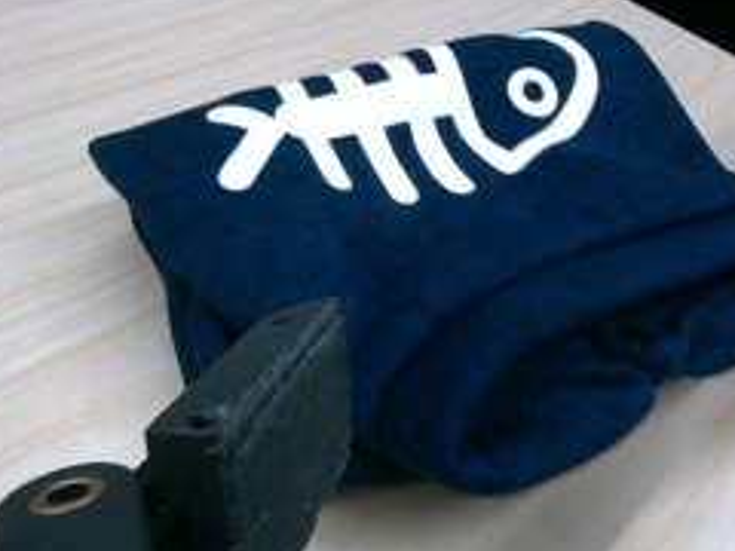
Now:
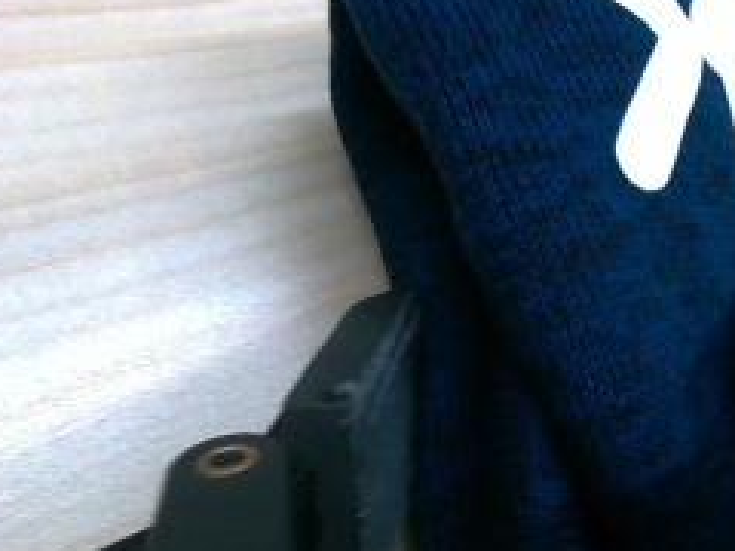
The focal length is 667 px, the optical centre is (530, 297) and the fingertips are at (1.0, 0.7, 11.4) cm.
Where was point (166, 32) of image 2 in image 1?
[49, 216]
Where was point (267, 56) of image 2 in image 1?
[107, 212]
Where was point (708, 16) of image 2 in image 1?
[288, 114]
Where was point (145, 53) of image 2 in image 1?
[38, 229]
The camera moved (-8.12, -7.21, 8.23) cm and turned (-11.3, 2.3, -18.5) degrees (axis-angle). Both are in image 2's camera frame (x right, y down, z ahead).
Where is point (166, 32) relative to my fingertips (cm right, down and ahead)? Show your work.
In image 1: (49, 216)
Lens distortion: small
Without the rotation = (49, 216) rotated by (11.3, -2.3, 18.5) degrees = (50, -98)
Parallax in y = -98 − 32 = -130 px
Pixels from centre = -98 − 297 = -395 px
Depth = (focal length × move down − pixels from centre × move ahead) ÷ parallax = (667 × (-7.21) − (-395) × 8.23) ÷ (-130) = (-4809.07 − (-3250.85)) ÷ (-130) = -1558.22 ÷ (-130) = 12.0 cm
Right of the camera = (x − centre x) × depth ÷ focal length = (166 − 530) × 12.0 ÷ 667 = -6.5 cm
Down from the camera = (y − centre y) × depth ÷ focal length = (32 − 297) × 12.0 ÷ 667 = -4.8 cm
From the fingertips = (right, down, depth) − fingertips = (-6.5, -4.8, 12.0) − (1.0, 0.7, 11.4) = (-7.5, -5.5, 0.6) cm
Would closing now pinch that exact spot? no
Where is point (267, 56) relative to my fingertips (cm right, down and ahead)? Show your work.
In image 1: (107, 212)
Lens distortion: small
Without the rotation = (107, 212) rotated by (11.3, -2.3, 18.5) degrees = (114, -80)
Parallax in x = 114 − 267 = -153 px
Pixels from centre = 114 − 530 = -416 px
Depth = (focal length × move right − pixels from centre × move ahead) ÷ parallax = (667 × (-8.12) − (-416) × 8.23) ÷ (-153) = (-5416.04 − (-3423.68)) ÷ (-153) = -1992.36 ÷ (-153) = 13.0 cm
Right of the camera = (x − centre x) × depth ÷ focal length = (267 − 530) × 13.0 ÷ 667 = -5.1 cm
Down from the camera = (y − centre y) × depth ÷ focal length = (56 − 297) × 13.0 ÷ 667 = -4.7 cm
From the fingertips = (right, down, depth) − fingertips = (-5.1, -4.7, 13.0) − (1.0, 0.7, 11.4) = (-6.1, -5.4, 1.6) cm
Would closing now pinch that exact spot? no
